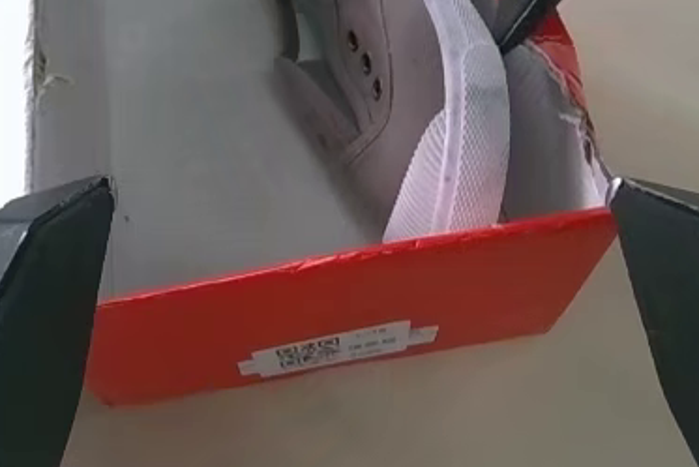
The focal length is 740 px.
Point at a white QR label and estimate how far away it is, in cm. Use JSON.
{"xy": [385, 338], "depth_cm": 21.2}
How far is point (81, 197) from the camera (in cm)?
9.4
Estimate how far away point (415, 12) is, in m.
0.224
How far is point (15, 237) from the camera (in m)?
0.077
